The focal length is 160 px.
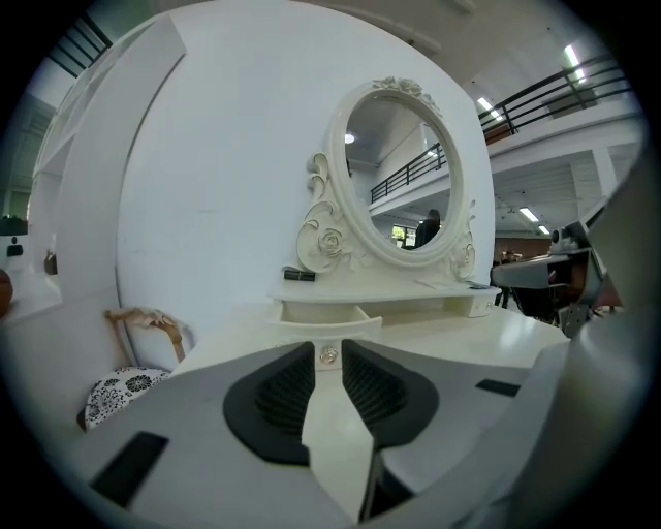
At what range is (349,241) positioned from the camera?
39.4cm

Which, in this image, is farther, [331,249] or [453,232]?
[453,232]

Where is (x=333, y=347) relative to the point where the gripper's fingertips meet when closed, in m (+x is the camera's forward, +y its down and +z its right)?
(0.090, 0.065, -0.002)

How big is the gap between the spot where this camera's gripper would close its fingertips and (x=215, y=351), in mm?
234

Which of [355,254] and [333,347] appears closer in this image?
[333,347]

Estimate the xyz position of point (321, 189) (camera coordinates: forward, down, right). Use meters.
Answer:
(0.363, -0.179, -0.017)

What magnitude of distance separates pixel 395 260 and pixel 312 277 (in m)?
0.229

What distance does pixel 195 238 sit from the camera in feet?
1.126

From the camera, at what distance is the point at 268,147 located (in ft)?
1.120

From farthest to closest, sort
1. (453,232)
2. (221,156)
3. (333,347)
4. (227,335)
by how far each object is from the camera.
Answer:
(453,232)
(221,156)
(227,335)
(333,347)

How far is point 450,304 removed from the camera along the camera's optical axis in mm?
440

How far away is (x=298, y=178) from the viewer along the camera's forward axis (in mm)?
362

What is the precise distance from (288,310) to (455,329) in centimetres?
41.9

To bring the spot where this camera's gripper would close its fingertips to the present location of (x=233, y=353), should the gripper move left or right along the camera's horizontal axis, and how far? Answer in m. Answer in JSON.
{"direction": "left", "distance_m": 0.160}

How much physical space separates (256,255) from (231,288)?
0.377ft

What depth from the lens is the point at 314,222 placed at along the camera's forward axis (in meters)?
0.373

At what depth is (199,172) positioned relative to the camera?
32.2 cm

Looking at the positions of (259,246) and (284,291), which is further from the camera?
(259,246)

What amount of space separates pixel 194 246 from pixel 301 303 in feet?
1.114

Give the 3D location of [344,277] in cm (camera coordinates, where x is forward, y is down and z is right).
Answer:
(40.3, 4.0, 4.1)

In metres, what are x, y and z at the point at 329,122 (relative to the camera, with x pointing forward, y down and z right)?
(0.345, -0.386, 0.004)

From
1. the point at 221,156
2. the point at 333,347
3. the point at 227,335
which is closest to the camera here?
the point at 333,347

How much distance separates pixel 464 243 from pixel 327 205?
508 mm

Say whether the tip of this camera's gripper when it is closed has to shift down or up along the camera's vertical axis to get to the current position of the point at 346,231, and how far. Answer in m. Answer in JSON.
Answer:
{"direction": "up", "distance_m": 0.130}

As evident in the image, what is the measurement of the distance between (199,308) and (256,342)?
26.9cm

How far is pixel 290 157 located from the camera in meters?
0.353

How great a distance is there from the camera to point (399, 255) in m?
0.407
